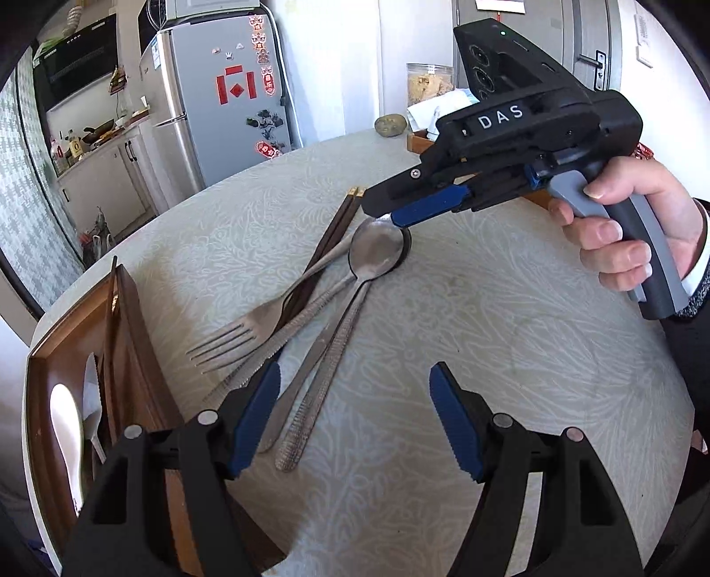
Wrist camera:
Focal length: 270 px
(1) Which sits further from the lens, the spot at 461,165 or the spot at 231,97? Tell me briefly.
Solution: The spot at 231,97 is farther.
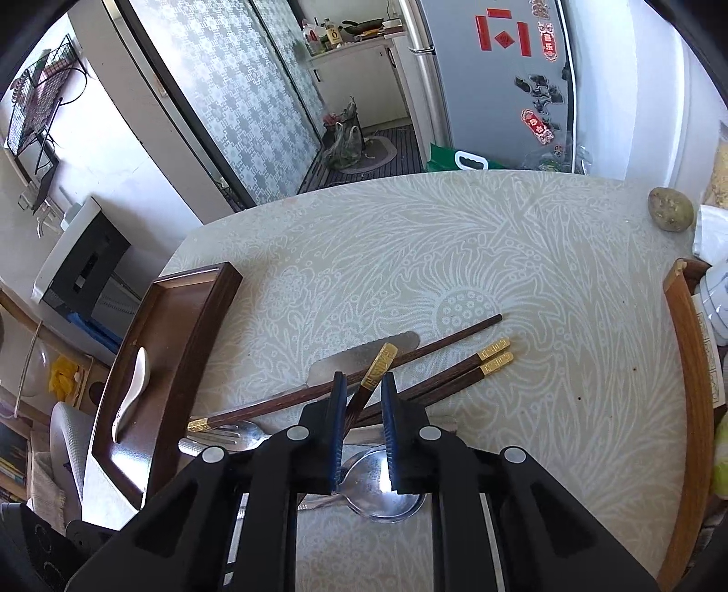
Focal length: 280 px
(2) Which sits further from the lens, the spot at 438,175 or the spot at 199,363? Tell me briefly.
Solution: The spot at 438,175 is farther.
